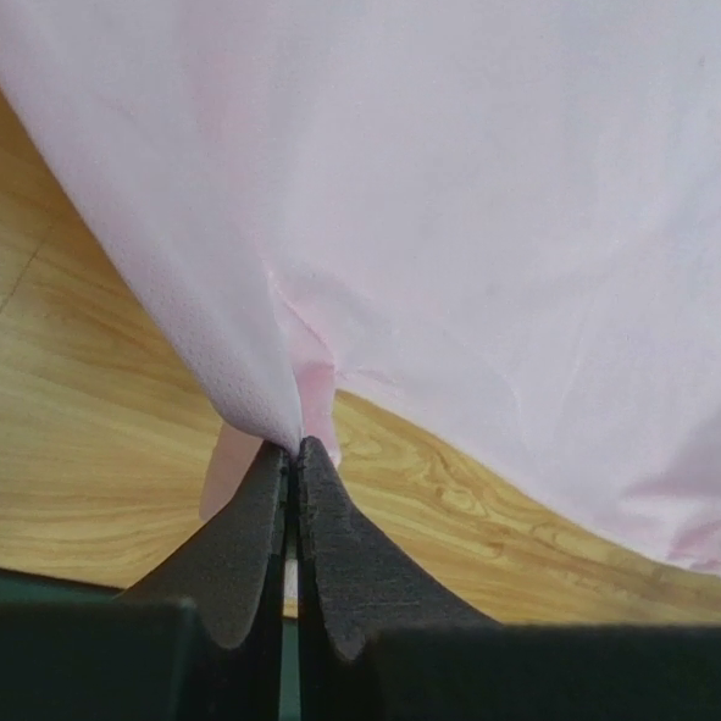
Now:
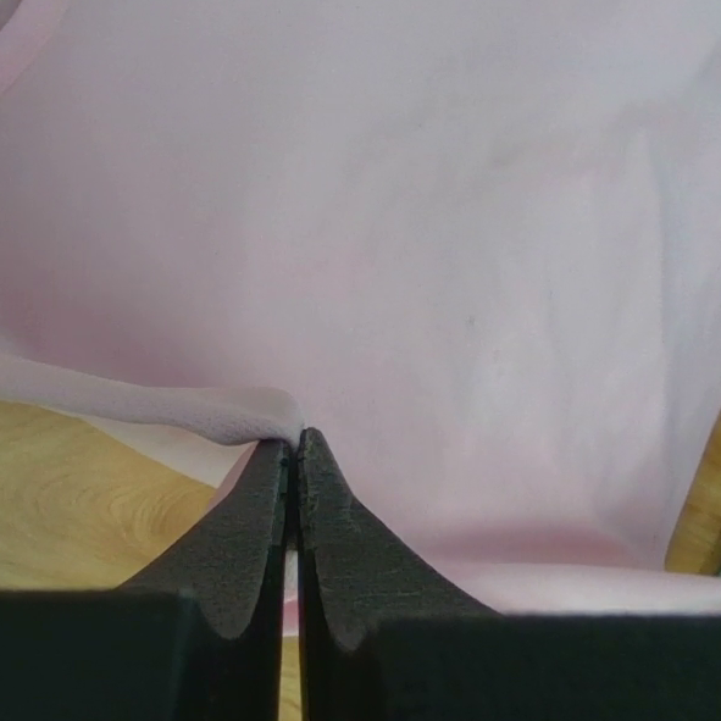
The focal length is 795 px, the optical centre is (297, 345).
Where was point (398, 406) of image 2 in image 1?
[621, 141]
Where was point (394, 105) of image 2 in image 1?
out of view
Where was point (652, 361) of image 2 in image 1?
out of view
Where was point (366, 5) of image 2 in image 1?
out of view
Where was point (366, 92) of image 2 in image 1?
out of view
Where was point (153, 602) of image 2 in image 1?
on the gripper
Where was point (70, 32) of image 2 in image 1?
out of view
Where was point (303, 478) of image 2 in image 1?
on the gripper
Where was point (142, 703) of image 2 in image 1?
on the gripper
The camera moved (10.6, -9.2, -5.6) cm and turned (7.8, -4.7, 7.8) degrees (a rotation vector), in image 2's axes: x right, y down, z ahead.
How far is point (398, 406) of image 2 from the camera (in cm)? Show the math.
Same point in image 1: (621, 141)
Lens distortion: small
With the camera's turn undone = (621, 141) rotated by (-7.8, 4.7, -7.8) degrees = (665, 201)
Disparity in x = 665 - 398 = 267 px
Pixels from centre = 665 - 297 = 368 px
Depth = (focal length * move right - pixels from centre * move ahead) / disparity = (795 * 10.6 - 368 * (-5.6)) / 267 = (8427 - (-2060.8)) / 267 = 10487.8 / 267 = 39.3 cm
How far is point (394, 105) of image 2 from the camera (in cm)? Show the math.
Same point in image 1: out of view, so can't triangulate
Depth ≈ 35.5 cm
